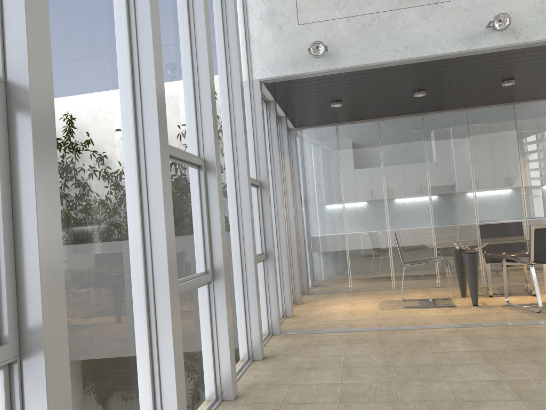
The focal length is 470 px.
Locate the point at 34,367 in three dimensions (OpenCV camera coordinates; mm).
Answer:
(-685, 465, 1360)

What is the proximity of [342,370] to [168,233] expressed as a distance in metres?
1.96

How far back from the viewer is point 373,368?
3.56m

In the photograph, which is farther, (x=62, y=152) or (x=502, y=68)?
(x=502, y=68)

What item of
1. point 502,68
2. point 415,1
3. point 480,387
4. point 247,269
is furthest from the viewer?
point 502,68

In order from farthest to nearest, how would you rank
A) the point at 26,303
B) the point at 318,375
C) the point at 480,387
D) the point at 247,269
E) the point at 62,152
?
the point at 247,269
the point at 318,375
the point at 480,387
the point at 62,152
the point at 26,303

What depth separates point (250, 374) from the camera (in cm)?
364

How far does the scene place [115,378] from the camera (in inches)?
75.9

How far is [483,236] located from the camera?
662cm

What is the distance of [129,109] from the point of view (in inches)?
88.9

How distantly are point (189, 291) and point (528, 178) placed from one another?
6.13 m

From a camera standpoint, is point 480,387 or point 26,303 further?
point 480,387

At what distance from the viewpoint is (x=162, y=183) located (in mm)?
2282

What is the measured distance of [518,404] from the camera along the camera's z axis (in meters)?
2.69

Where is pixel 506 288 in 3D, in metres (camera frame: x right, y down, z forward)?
(2.73, 0.97, 5.53)

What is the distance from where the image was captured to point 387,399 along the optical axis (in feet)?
9.59

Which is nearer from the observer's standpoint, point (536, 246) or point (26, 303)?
point (26, 303)

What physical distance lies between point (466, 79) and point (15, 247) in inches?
217

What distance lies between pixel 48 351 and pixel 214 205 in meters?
1.88

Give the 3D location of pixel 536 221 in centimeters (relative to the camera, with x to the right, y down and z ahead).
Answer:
(392, 24, 703)

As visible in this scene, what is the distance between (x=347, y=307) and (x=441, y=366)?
271 centimetres

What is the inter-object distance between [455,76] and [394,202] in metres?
2.42

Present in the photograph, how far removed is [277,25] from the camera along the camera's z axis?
502 centimetres
